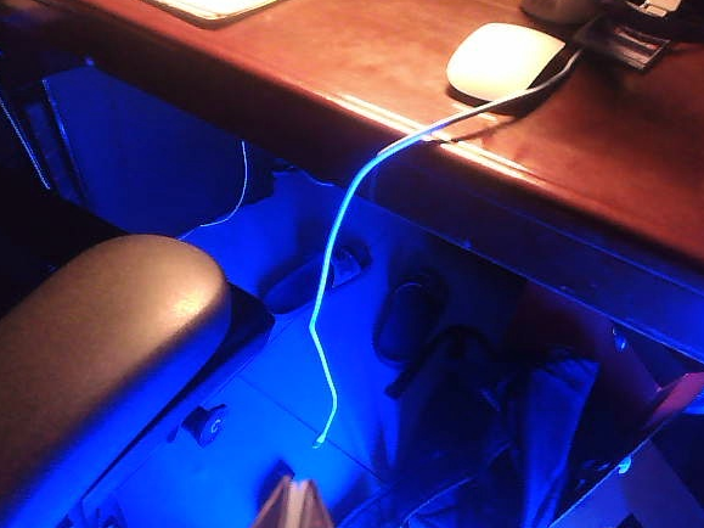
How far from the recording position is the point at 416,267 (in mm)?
1372

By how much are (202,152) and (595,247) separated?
108.9cm

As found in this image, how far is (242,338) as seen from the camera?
528 mm

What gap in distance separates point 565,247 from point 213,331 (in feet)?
0.66

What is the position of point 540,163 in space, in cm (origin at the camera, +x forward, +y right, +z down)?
(31.7, 10.8, -5.7)

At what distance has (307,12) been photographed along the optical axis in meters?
0.45

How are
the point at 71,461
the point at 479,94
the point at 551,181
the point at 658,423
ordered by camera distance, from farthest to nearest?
the point at 658,423, the point at 479,94, the point at 551,181, the point at 71,461

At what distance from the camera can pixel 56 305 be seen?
0.940 feet

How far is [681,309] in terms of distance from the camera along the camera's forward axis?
0.28 metres

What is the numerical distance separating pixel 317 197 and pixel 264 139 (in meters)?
1.11

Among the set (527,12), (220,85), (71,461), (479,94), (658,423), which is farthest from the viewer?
(658,423)

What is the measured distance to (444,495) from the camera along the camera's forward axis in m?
0.83

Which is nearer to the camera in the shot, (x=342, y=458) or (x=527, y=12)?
(x=527, y=12)

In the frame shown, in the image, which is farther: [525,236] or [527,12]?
[527,12]

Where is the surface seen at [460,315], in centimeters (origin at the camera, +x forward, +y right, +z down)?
(127.4, 25.0, 12.0)

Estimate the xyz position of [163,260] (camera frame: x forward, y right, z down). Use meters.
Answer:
(0.323, -0.110, -0.002)

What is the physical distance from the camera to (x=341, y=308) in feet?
4.16

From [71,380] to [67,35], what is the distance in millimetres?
349

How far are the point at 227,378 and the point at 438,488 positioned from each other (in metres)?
0.44

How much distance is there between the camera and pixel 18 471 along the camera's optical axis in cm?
23.2

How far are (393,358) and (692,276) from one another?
0.92 m

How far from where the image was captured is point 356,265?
132.0 centimetres

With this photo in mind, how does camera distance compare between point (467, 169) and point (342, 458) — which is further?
point (342, 458)
